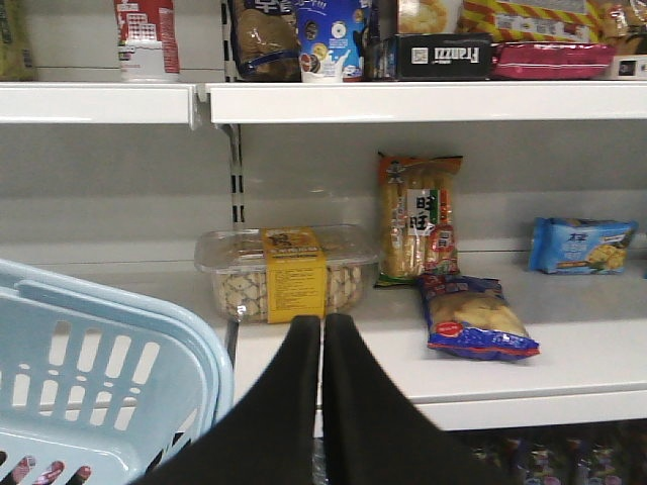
Q1. The basket at (x=102, y=384), left of the hand or right of it?
A1. left

Q2. how far till the fingertips are even with the basket at (x=102, y=384)
A2. 15.6 centimeters

Q3. up or down, end-effector frame, gripper line to the basket at (x=102, y=384), how far
A3. down: 13.1 centimeters

